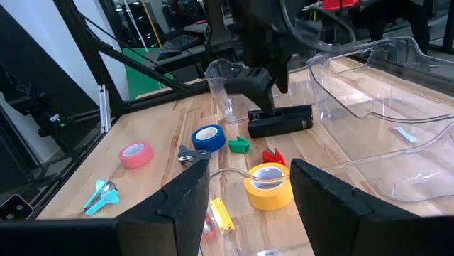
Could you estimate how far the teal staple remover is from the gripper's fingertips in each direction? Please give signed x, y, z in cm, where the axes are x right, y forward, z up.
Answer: (-20.8, 24.7, -8.7)
